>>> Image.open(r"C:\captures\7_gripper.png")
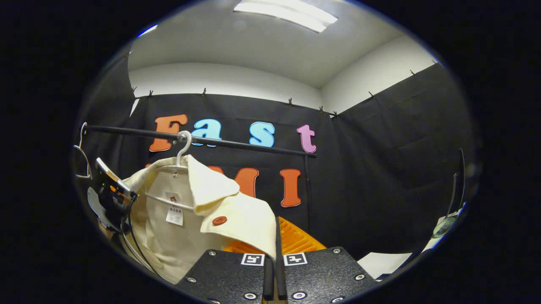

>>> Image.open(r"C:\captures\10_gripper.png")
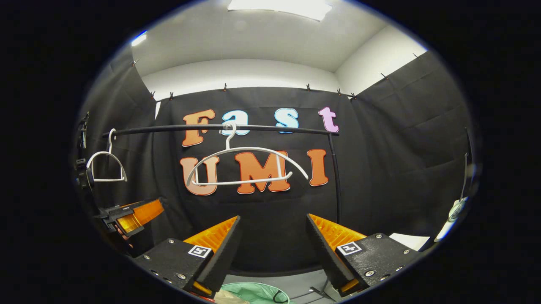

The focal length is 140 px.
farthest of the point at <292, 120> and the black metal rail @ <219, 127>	point at <292, 120>
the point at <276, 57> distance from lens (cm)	190
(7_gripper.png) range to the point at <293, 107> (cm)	126
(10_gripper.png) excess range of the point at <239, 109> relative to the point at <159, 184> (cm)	32
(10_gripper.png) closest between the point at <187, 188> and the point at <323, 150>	point at <187, 188>
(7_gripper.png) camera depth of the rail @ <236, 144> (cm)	35
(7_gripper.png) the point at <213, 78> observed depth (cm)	169
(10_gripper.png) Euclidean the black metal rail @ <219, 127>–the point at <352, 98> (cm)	161
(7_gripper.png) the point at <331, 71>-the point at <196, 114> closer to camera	point at <196, 114>
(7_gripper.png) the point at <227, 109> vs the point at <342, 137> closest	point at <227, 109>
